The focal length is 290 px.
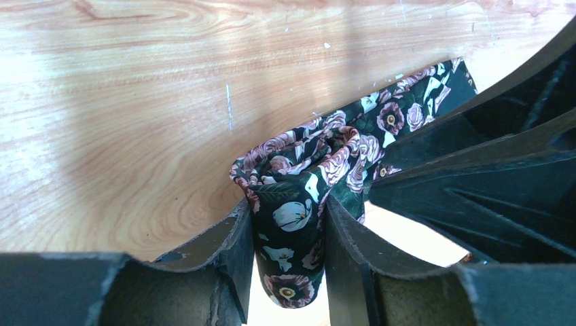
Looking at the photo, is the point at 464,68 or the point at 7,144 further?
the point at 464,68

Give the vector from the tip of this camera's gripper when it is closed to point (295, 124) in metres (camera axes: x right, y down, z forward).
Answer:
(0.002, -0.041, 0.021)

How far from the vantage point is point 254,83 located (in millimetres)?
152

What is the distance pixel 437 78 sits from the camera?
223 mm

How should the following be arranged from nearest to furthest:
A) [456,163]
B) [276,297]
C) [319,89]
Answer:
[456,163] → [276,297] → [319,89]

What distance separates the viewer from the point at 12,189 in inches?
4.20

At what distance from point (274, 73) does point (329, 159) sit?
0.199ft

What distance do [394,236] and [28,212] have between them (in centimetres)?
23.6

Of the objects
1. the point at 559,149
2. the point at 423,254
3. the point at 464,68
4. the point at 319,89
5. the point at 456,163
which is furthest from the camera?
the point at 423,254

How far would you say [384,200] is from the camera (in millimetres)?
142

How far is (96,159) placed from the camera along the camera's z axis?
119 millimetres

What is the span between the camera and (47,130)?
0.109 m

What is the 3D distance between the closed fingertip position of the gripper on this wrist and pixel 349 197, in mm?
32

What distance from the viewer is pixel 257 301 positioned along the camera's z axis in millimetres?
181

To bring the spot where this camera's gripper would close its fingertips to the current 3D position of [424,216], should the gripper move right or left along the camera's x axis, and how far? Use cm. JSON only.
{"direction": "right", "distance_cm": 6.3}

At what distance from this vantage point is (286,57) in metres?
0.159

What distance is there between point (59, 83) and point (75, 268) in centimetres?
10.6

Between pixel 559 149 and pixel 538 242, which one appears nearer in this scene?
pixel 559 149

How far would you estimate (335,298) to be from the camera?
0.314ft

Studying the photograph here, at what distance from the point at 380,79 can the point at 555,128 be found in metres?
0.123

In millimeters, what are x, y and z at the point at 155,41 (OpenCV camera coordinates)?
(-58, -52, 123)

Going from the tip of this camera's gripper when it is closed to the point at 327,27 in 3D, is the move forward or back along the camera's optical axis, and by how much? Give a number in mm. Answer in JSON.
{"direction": "forward", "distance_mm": 20}

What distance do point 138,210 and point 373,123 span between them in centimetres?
14.6

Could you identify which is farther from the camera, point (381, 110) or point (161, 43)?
point (381, 110)

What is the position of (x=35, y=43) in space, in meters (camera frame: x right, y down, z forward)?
(-0.091, -0.043, 0.102)

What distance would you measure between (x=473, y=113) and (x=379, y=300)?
0.116 m

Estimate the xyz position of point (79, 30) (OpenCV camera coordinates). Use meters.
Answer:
(-0.080, -0.050, 0.108)
